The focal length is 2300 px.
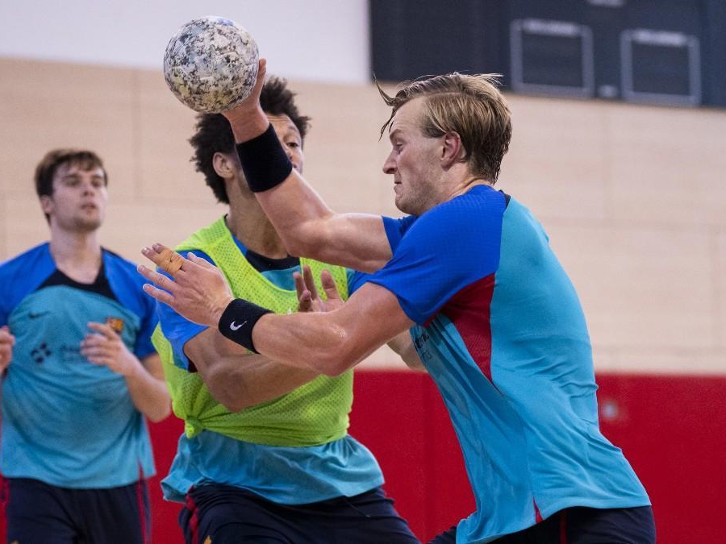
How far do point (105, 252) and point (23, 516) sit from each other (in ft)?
5.18

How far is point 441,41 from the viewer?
16159mm

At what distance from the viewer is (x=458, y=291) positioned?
4829 millimetres

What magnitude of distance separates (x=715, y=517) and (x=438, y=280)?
808 centimetres

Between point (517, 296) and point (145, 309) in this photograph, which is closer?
point (517, 296)

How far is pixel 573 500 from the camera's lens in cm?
461

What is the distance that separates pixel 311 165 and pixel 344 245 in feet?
34.1

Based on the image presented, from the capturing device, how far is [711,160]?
18.5 metres

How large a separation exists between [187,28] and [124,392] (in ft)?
13.4

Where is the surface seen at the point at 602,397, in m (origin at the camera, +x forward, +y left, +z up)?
(12.44, -1.30, -0.68)

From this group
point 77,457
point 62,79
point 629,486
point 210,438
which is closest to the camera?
point 629,486

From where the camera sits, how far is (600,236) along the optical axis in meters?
17.7

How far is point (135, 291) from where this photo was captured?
9659 mm

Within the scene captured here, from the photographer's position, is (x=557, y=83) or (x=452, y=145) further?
(x=557, y=83)

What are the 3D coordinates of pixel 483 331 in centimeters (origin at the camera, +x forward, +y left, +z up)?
(485, -25, -13)

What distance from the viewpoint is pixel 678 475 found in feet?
41.1

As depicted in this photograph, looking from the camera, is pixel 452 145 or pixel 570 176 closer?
pixel 452 145

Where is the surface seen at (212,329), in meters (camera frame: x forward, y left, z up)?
(6.16, 0.40, -0.15)

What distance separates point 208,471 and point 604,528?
1.98 metres

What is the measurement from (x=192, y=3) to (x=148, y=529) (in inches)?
280

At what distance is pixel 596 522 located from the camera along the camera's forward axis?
467cm

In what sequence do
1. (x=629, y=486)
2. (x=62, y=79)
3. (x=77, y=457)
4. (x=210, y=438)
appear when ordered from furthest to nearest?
(x=62, y=79) > (x=77, y=457) > (x=210, y=438) > (x=629, y=486)

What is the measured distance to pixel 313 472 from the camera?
6367mm
